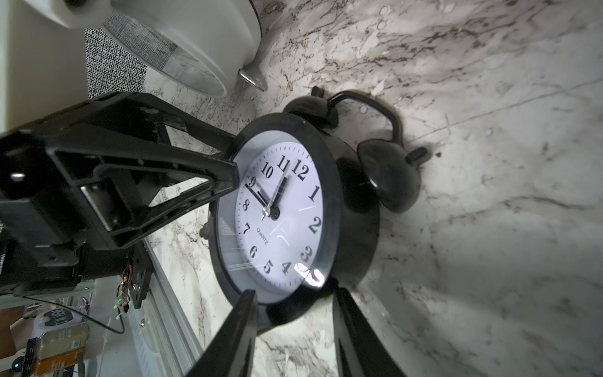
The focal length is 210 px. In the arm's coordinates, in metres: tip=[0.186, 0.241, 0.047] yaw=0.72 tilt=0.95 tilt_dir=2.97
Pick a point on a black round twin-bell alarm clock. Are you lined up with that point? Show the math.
Black round twin-bell alarm clock: pixel (292, 231)
Spot straight below the gripper: (295, 303)
Gap right in the picture ≈ -0.006 m
Gap up in the picture ≈ 0.031 m
Picture right, in the arm's axes = (cos(yaw), sin(yaw)) = (cos(0.72), sin(0.72)) = (0.752, 0.659)
Picture up, in the arm's axes = (-sin(yaw), cos(yaw)) = (-0.659, 0.752)
Move = gap right · picture right + gap up · picture up = -0.006 · (0.752, 0.659) + 0.031 · (-0.659, 0.752) = (-0.025, 0.019) m
New position = tip + move = (0.186, 0.241) + (-0.025, 0.019) = (0.161, 0.260) m
Length of the move = √((-0.025)² + 0.019²) = 0.031 m
Lined up (within 0.02 m)? 0.031 ≥ 0.02, so no
